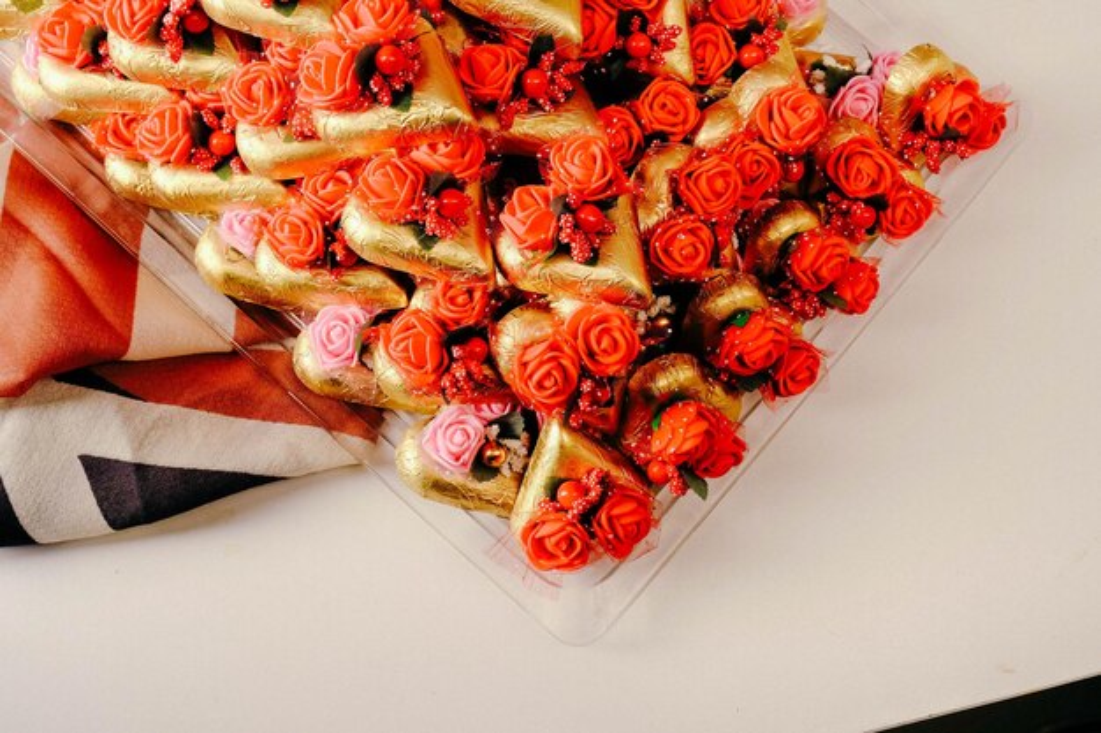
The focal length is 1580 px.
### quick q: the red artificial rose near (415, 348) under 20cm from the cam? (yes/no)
no

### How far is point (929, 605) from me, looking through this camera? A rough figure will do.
49cm

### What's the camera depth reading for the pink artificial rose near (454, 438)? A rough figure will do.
44cm

